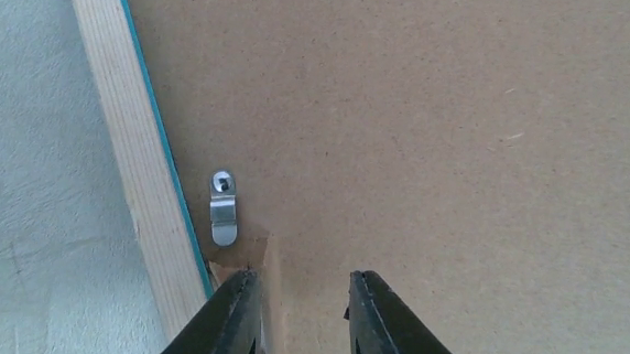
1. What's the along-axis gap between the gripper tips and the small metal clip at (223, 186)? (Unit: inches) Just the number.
2.0
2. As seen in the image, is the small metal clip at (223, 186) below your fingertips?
no
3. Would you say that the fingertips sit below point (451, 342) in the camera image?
no
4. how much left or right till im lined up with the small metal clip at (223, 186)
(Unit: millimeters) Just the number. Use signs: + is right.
-27
